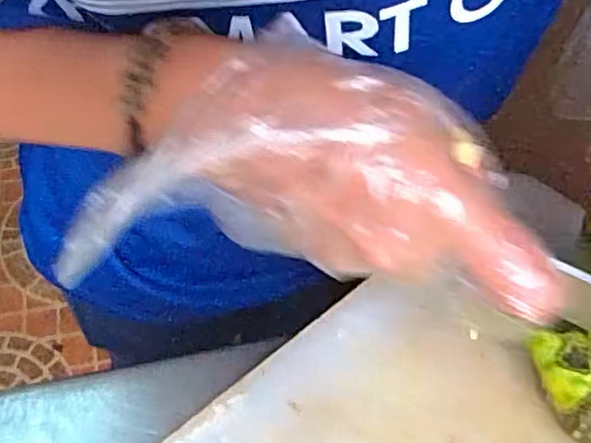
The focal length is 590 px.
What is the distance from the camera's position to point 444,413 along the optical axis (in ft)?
0.97

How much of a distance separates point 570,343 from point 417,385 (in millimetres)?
68

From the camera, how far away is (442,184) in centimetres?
19.6

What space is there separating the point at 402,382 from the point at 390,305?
41 mm

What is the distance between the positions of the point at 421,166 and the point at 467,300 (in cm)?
15.2

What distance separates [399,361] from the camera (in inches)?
12.19

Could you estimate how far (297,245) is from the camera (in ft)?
0.71

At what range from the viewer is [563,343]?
27.1 centimetres

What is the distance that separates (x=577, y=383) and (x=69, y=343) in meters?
1.04

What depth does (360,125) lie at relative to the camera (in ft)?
0.63

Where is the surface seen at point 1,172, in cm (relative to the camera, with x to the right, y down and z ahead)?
(-71.8, -11.9, 133.0)

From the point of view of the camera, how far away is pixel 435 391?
11.91 inches

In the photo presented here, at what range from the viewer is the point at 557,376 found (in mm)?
272

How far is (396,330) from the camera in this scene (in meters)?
0.32

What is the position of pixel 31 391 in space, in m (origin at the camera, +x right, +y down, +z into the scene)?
(-0.132, 0.084, 0.283)

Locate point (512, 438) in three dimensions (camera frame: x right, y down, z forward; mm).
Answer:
(89, 92, 294)
